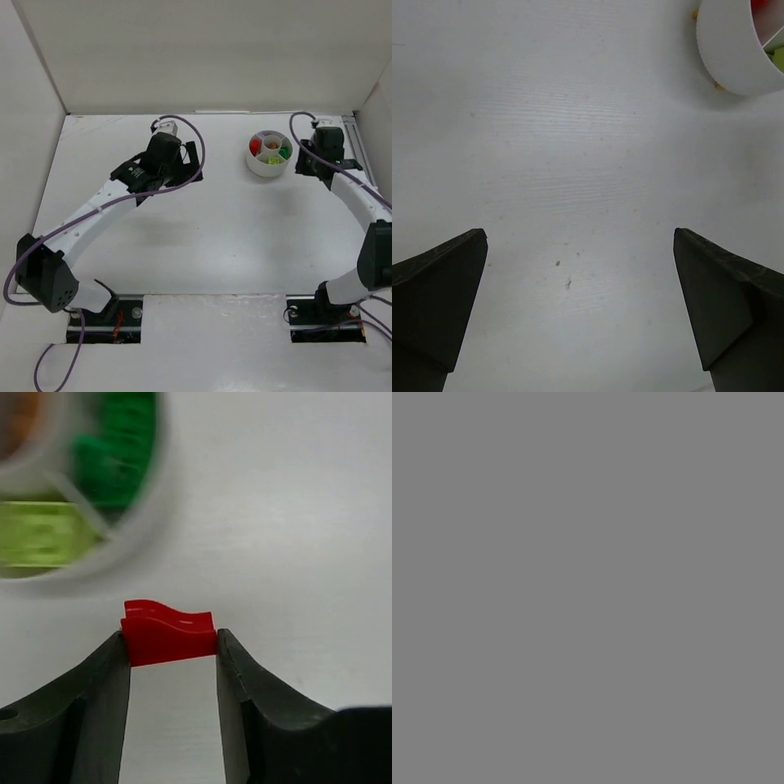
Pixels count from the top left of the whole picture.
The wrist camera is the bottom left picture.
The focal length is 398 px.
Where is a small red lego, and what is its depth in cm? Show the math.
Pixel: (169, 634)
Edge pixels: (122, 635), (212, 622)
Size in pixels = √((212 - 122)² + (635 - 622)²) = 91 px
True size ≈ 3.2 cm
Distance = focal length × true size / size in pixels = 398 × 3.2 / 91 = 14.0 cm
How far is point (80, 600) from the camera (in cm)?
27.9
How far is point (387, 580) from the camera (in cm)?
26.7
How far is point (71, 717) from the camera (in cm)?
7.4
